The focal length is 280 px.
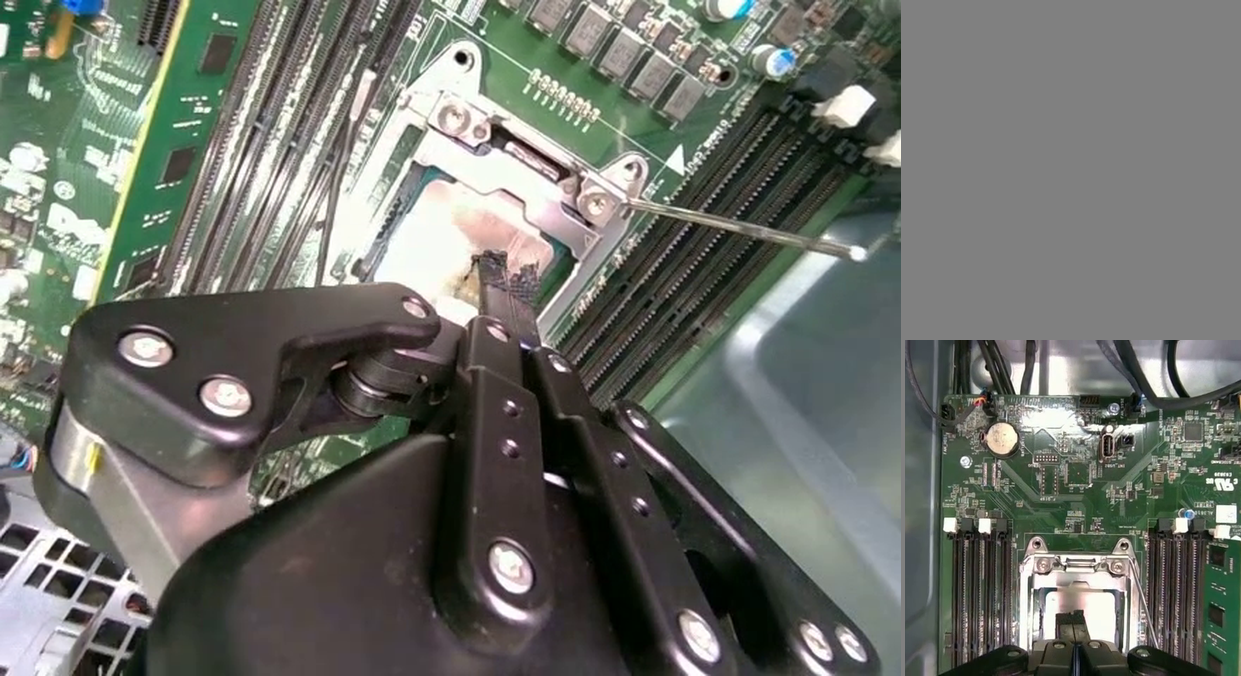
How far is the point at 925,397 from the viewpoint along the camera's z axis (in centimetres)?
15.8

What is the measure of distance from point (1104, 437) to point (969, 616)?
0.140m

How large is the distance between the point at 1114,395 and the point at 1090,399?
0.086 ft

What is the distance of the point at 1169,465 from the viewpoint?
18.3cm

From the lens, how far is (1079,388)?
7.61 inches

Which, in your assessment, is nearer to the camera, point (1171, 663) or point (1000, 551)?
point (1171, 663)

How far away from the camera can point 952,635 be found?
17.1 centimetres

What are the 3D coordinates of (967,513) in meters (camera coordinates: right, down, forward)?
(-0.068, 0.004, 0.174)

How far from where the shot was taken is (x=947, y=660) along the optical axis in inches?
6.73

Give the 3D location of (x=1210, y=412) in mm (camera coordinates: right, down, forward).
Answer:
(89, -62, 185)

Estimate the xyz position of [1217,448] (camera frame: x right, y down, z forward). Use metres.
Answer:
(0.093, -0.039, 0.185)

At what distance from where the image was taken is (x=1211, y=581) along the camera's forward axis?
0.171 metres

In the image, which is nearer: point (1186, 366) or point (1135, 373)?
point (1135, 373)

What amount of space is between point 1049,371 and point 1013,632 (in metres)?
0.177

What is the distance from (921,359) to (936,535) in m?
0.103

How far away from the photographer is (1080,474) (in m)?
0.179

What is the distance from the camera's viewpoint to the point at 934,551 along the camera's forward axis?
0.168 metres

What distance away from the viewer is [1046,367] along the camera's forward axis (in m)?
0.194

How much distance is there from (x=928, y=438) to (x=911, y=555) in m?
0.070

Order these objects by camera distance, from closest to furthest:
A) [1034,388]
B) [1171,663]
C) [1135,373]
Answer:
1. [1171,663]
2. [1135,373]
3. [1034,388]

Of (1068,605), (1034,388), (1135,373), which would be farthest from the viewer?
(1034,388)

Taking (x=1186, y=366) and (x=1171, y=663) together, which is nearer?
(x=1171, y=663)

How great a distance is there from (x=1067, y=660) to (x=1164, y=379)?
18.6 cm
